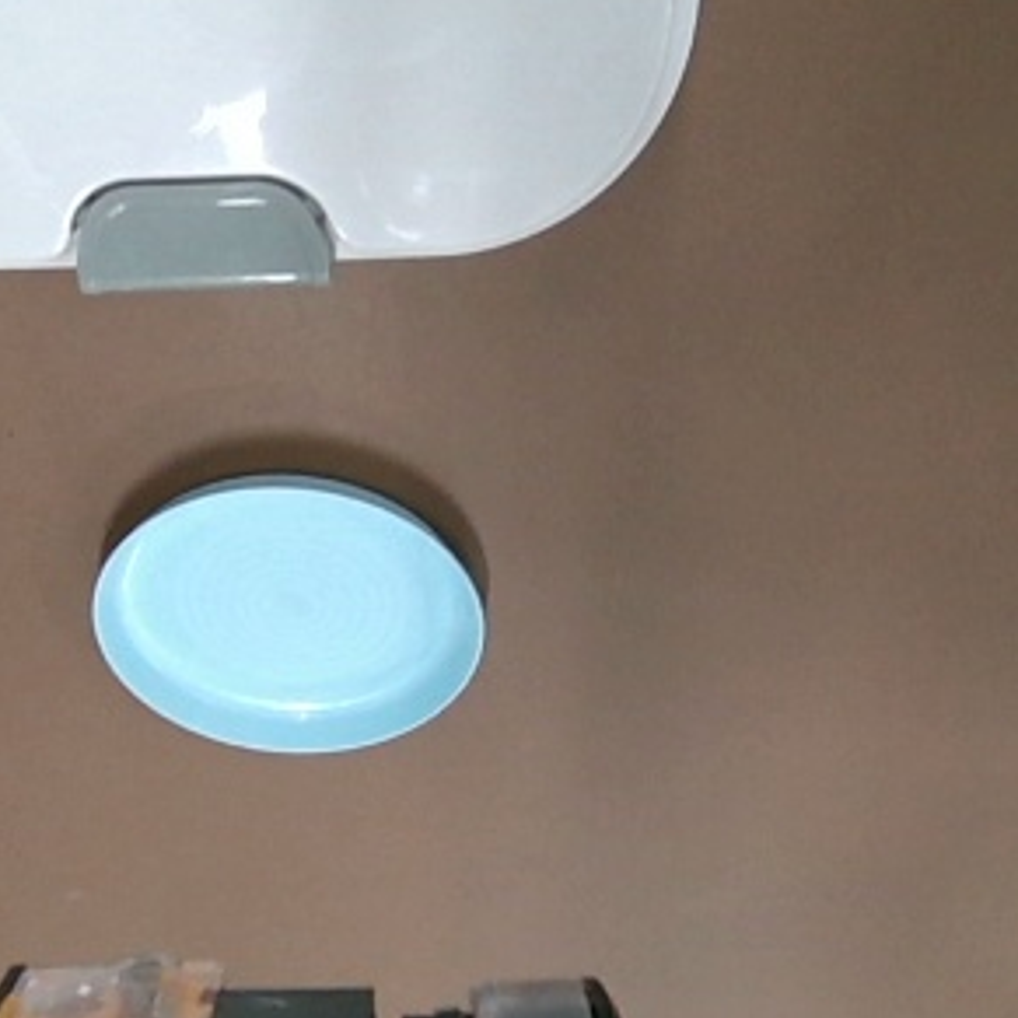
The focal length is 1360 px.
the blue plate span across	7.3 inches
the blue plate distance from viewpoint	26.1 inches
